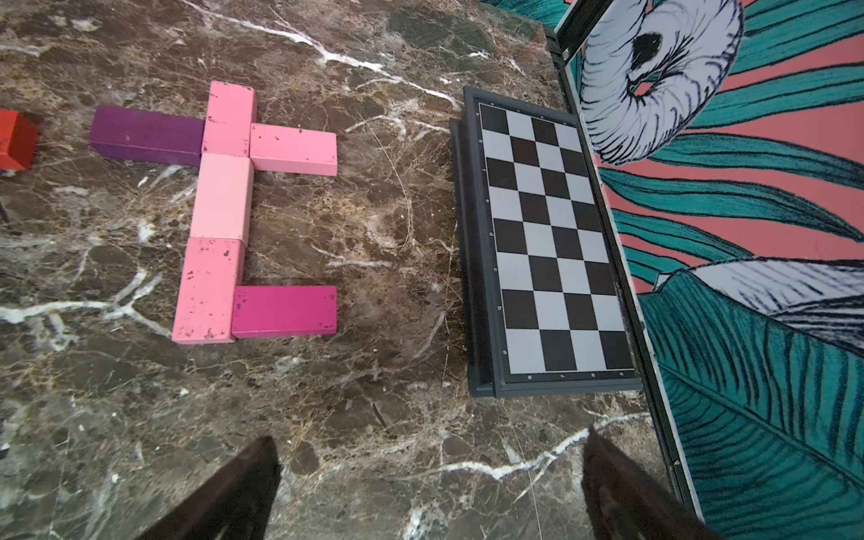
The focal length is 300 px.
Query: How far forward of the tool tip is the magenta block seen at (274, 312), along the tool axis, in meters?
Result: 0.099 m
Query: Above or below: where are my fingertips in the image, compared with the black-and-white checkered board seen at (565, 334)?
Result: Below
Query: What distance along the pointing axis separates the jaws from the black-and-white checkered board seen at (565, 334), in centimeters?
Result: 12.4 cm
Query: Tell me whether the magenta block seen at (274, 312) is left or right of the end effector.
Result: Left
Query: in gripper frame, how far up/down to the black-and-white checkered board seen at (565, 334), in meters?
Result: 0.050 m down
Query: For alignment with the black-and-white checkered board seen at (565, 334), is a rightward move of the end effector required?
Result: Yes
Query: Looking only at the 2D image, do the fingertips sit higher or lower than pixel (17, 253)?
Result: Lower
